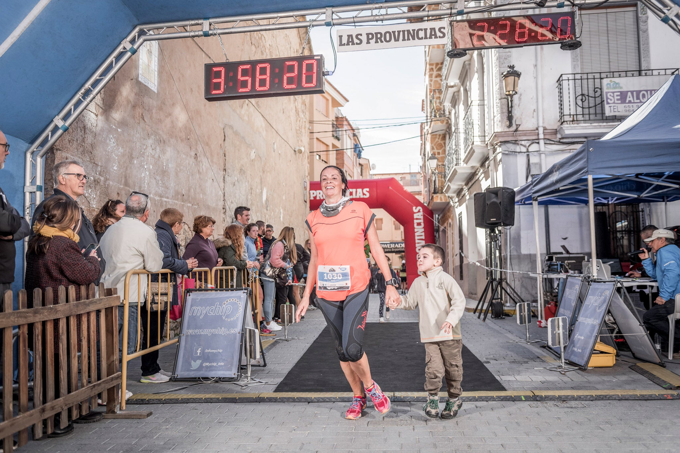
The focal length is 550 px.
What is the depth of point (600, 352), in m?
6.117
